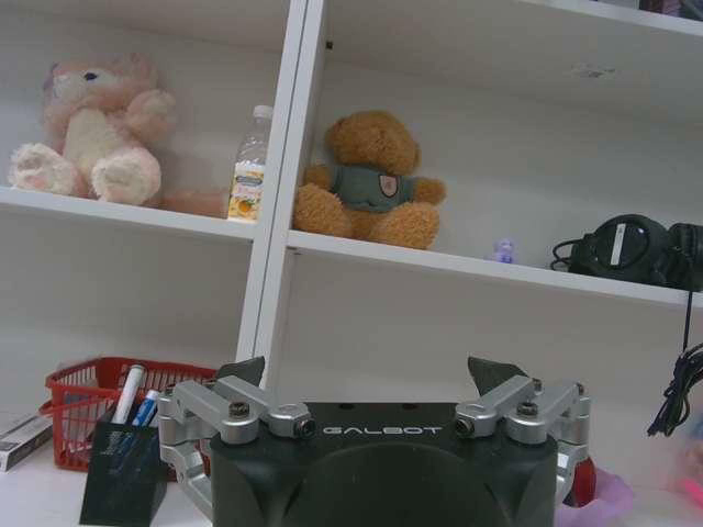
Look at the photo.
What's the range from the camera to pixel (x=406, y=293) in millimeters? 743
Guess how far pixel (x=490, y=161) is from the lens. (Unit: millimeters) 761
How far from the camera would you say pixel (x=109, y=267) is in millimeters? 709
ok so pixel (x=404, y=244) and pixel (x=394, y=37), which one is further away from the camera in this shot pixel (x=394, y=37)
How far away from the viewer does pixel (x=378, y=331) sit in millimeters? 740
